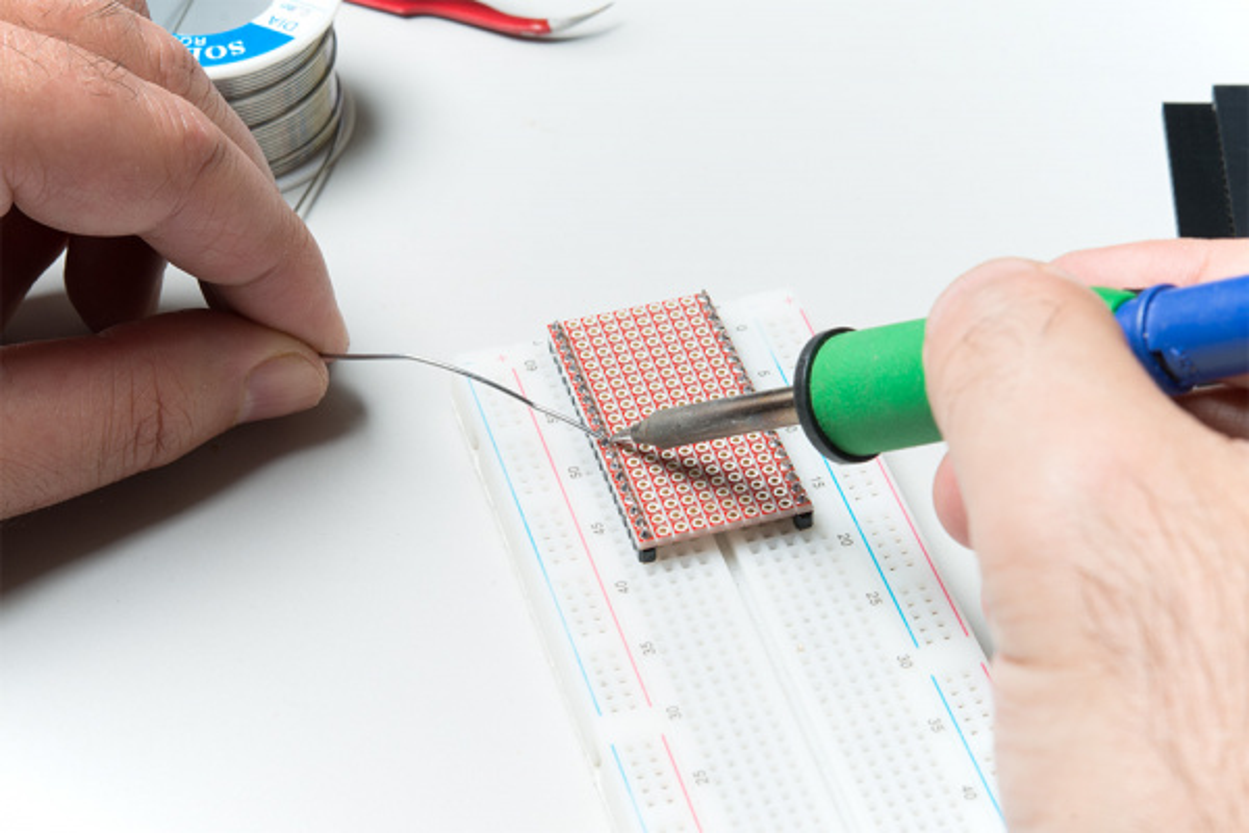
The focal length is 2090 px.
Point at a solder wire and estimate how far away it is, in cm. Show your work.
Position in the image: (469, 375)
Edges: (323, 352), (610, 438)
Size in pixels = sqrt((610 - 323)^2 + (438 - 352)^2) = 300 px
Actual size ≈ 5.0 cm
Depth = focal length * actual size / size in pixels = 2090 * 5.0 / 300 = 34.8 cm
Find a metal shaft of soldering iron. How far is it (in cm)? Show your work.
Position in the image: (712, 419)
Edges: (613, 438), (794, 407)
Size in pixels = sqrt((794 - 613)^2 + (438 - 407)^2) = 184 px
Actual size ≈ 2.7 cm
Depth = focal length * actual size / size in pixels = 2090 * 2.7 / 184 = 30.7 cm
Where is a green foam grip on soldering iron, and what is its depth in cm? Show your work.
Position in the image: (873, 388)
Edges: (798, 413), (1131, 292)
Size in pixels = sqrt((1131 - 798)^2 + (413 - 292)^2) = 354 px
Actual size ≈ 4.8 cm
Depth = focal length * actual size / size in pixels = 2090 * 4.8 / 354 = 28.3 cm
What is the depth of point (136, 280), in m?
0.35
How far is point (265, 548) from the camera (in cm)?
32.7
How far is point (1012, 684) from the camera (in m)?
0.25
